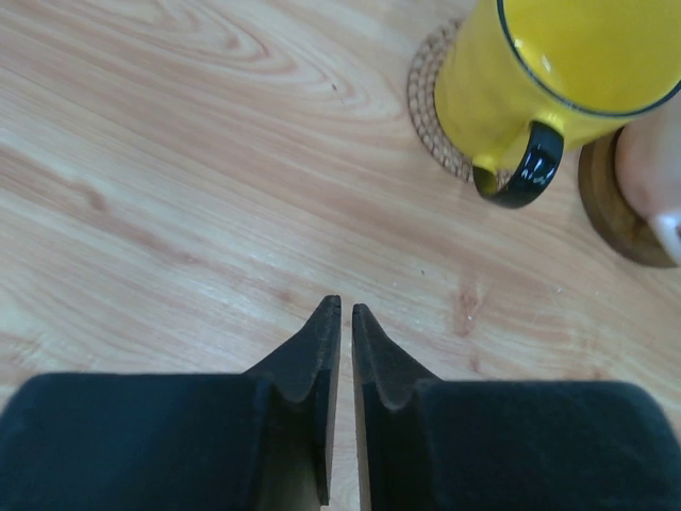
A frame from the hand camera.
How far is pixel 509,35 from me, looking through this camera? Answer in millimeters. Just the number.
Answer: 155
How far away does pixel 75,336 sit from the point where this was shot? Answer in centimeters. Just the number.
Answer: 20.8
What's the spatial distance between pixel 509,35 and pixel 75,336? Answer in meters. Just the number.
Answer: 0.240
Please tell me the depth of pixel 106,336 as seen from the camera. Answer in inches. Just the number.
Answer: 8.3
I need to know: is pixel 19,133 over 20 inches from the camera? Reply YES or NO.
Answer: NO
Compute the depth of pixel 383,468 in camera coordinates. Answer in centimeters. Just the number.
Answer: 6.0
